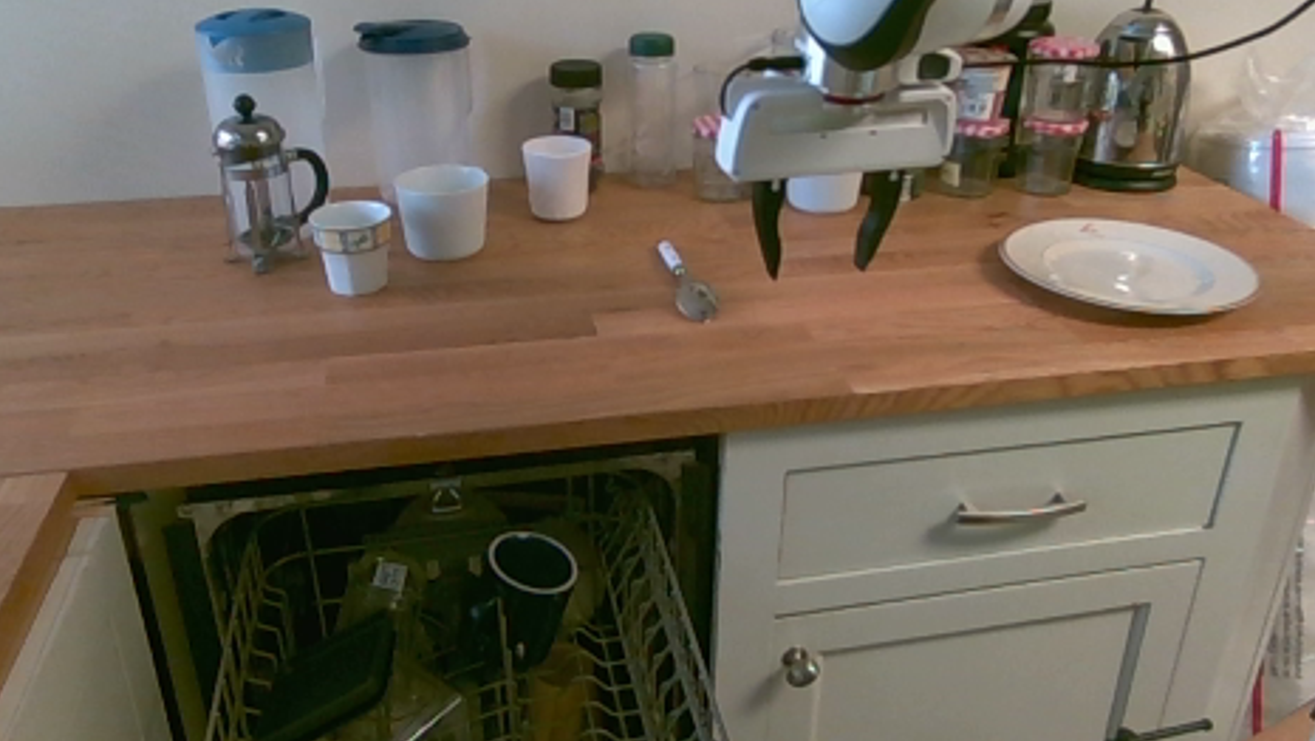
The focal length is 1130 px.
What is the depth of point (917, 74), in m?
0.88
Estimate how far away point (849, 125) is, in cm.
91.3
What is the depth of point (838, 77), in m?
0.86
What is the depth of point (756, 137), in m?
0.90
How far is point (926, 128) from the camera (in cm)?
92.9
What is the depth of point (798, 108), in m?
0.89
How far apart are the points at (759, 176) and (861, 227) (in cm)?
12.3
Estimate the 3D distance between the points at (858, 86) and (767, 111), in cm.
7.1
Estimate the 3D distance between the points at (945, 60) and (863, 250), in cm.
18.0
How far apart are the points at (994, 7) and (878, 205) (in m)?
0.23
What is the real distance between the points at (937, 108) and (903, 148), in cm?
4.1
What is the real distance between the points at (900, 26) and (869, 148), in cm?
22.2
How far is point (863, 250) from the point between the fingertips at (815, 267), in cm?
4.4
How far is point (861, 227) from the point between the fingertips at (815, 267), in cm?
5.2
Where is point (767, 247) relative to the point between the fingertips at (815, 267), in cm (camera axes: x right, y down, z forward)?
-4.7, -1.5, -3.6
